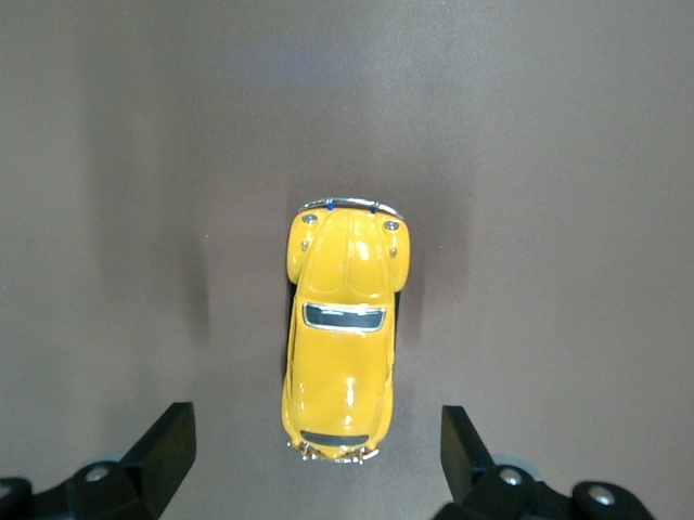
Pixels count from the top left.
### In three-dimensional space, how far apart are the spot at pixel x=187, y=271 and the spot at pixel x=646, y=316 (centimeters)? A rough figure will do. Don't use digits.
twenty centimetres

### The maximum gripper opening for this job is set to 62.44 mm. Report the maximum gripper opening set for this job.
The maximum gripper opening is set to 62.44 mm.

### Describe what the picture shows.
A shiny yellow toy car sits on a plain grey surface, with two black gripper fingers reaching in from the bottom corners.

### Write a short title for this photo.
Yellow toy car below a gripper

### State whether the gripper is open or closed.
The gripper is open.

